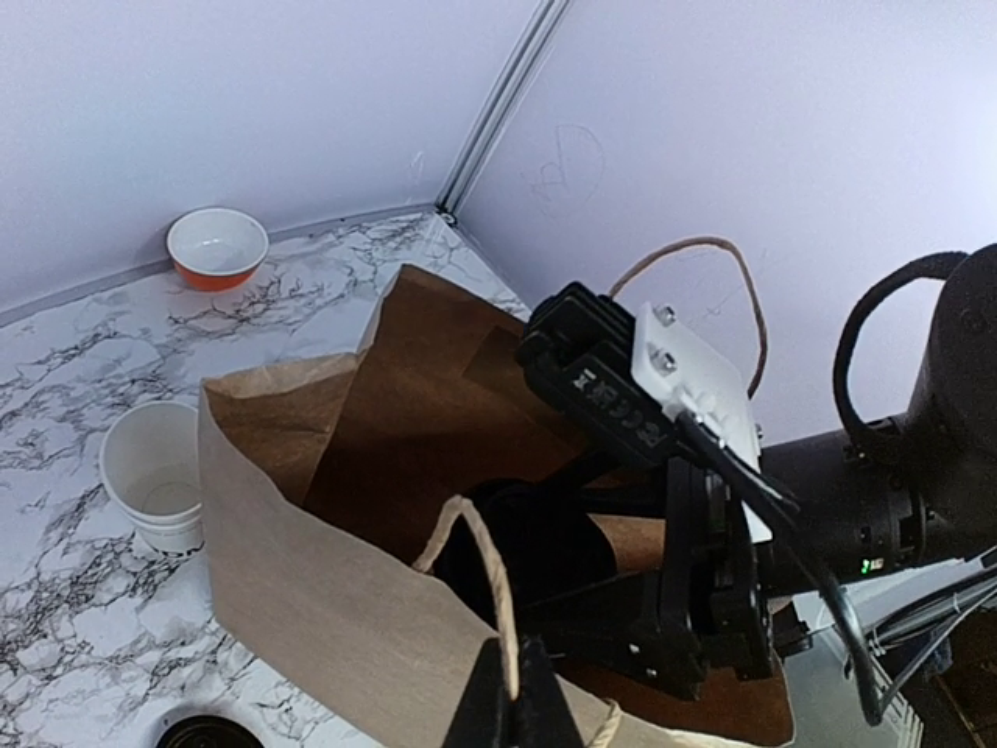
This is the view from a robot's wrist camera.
The left-right offset of the lidless white cup with respect to the end effector is 0.255 metres to the left.
The forward offset of the lidless white cup from the gripper's fingertips along the approach axis is 0.204 metres.
